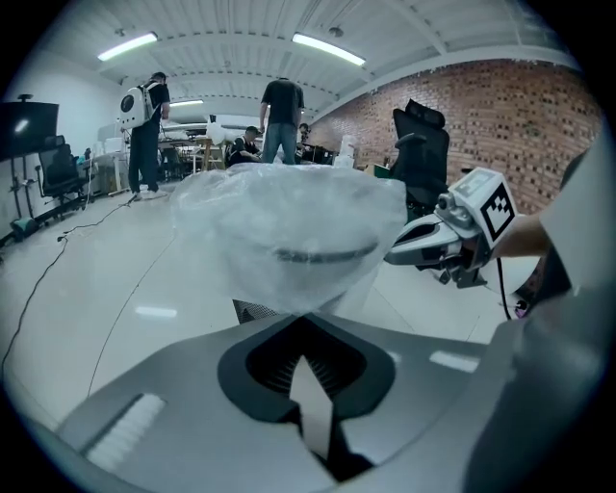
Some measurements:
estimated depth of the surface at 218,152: 410.1 cm
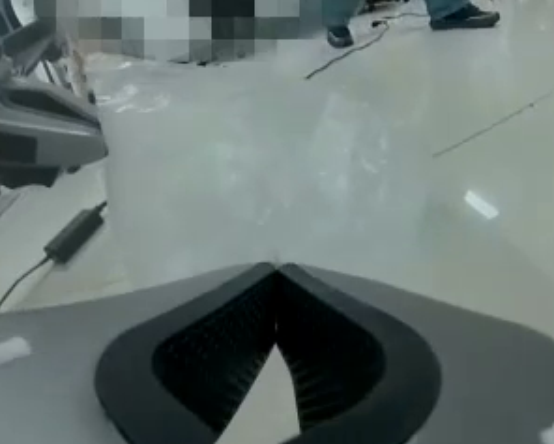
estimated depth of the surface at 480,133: 35.6 cm
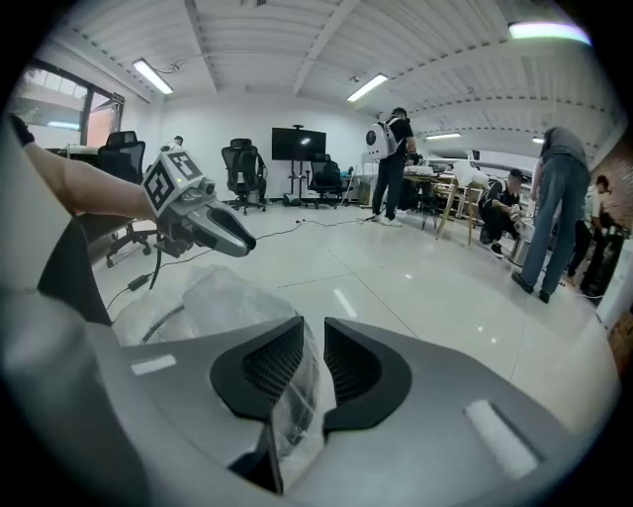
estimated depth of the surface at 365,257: 95.4 cm
